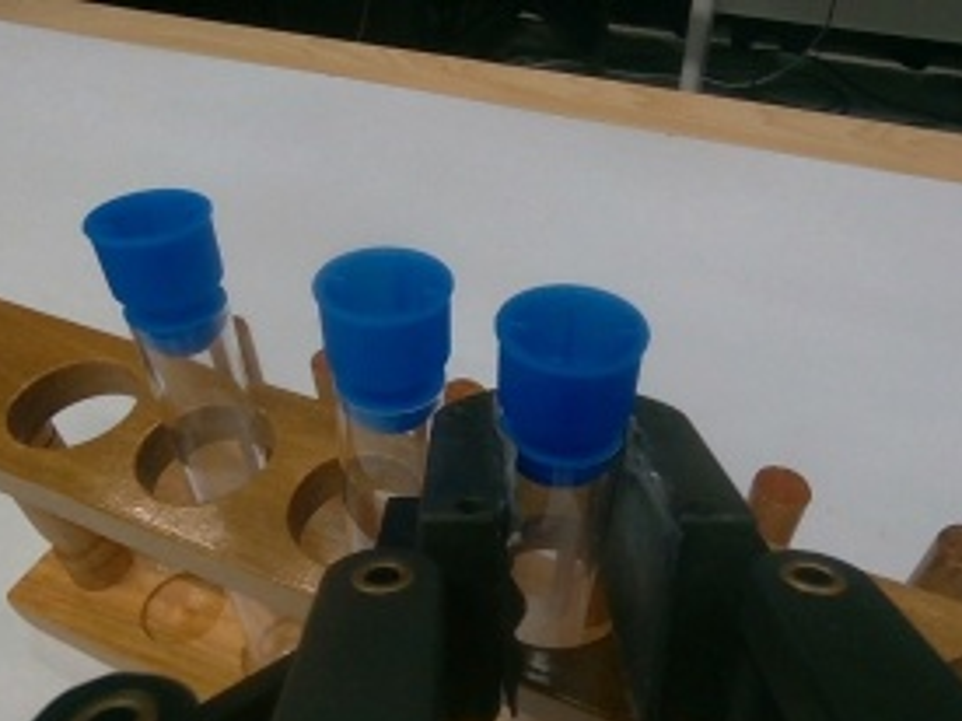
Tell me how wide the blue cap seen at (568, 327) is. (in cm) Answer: 1.2 centimeters
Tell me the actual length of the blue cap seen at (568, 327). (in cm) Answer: 1.9 centimeters
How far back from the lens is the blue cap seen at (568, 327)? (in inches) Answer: 2.7 inches
